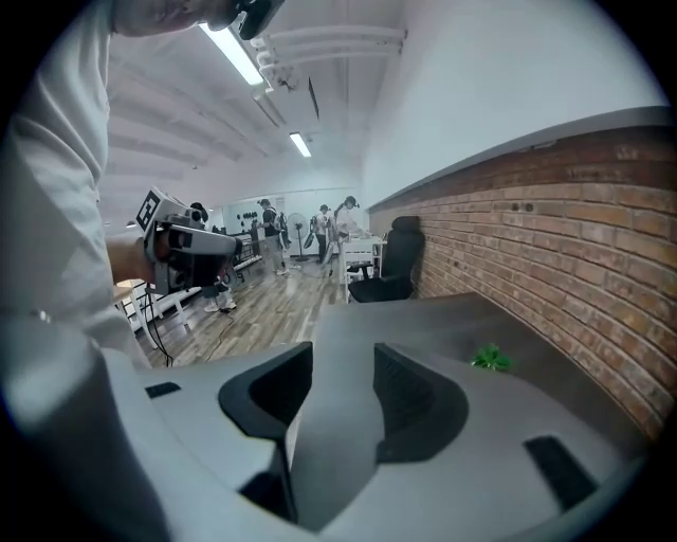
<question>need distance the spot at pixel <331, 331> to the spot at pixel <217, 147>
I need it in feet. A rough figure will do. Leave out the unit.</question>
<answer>19</answer>
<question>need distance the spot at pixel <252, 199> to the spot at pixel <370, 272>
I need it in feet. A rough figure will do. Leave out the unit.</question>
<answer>15</answer>
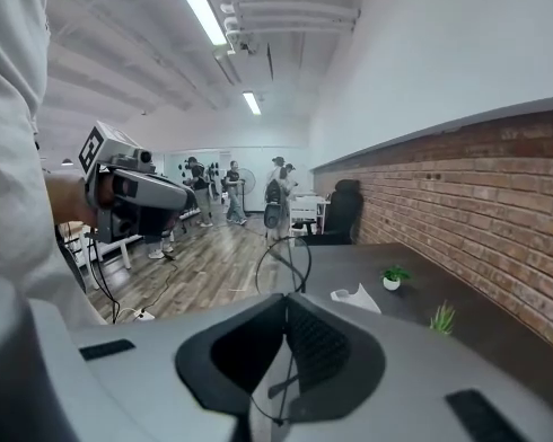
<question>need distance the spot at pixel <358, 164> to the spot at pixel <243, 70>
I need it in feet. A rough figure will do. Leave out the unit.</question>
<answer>8</answer>
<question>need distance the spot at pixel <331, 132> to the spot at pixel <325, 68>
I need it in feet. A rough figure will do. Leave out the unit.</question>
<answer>4</answer>
